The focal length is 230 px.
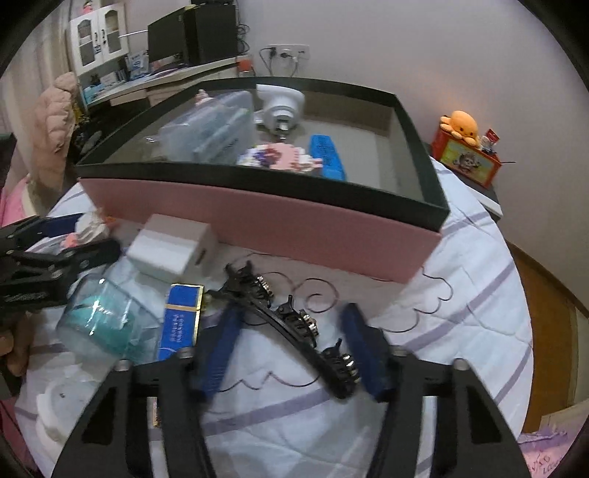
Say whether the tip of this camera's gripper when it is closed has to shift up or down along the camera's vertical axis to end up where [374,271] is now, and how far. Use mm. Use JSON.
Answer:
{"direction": "up", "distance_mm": 25}

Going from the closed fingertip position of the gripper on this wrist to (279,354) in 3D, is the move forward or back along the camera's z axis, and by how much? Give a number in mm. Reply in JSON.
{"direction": "back", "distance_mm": 26}

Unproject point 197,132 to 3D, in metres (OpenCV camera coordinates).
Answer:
(-0.067, -0.086, 0.138)

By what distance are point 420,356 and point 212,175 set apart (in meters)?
0.144

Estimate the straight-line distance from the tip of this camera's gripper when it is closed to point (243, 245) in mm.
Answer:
51

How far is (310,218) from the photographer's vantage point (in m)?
0.108

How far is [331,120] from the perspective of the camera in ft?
0.852

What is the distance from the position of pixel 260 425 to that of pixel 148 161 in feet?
0.505

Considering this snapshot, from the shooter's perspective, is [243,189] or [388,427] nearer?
[388,427]

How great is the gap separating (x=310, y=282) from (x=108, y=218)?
0.186m

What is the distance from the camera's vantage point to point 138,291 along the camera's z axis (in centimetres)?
12.2

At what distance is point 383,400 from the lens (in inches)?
2.53

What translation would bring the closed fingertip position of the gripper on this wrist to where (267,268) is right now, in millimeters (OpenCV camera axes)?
(-14, -27, 5)

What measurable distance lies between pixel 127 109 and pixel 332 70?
69.74 inches

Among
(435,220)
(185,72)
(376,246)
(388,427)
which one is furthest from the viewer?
(185,72)

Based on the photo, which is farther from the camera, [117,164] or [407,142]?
[407,142]

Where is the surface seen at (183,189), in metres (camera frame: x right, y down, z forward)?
(-0.060, -0.035, 0.113)

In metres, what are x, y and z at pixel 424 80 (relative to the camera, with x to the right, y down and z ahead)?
(0.638, -0.815, 0.698)

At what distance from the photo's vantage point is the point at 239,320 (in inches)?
4.34

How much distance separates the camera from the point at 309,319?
0.108 meters

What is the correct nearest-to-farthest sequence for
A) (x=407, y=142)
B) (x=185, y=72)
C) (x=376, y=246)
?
(x=376, y=246)
(x=407, y=142)
(x=185, y=72)

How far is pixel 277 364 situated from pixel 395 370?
0.056 m

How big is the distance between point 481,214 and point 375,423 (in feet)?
0.692

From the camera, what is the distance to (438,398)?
59 mm

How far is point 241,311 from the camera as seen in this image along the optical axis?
0.113 m

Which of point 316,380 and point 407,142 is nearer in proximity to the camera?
point 316,380

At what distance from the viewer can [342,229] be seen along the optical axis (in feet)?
0.352
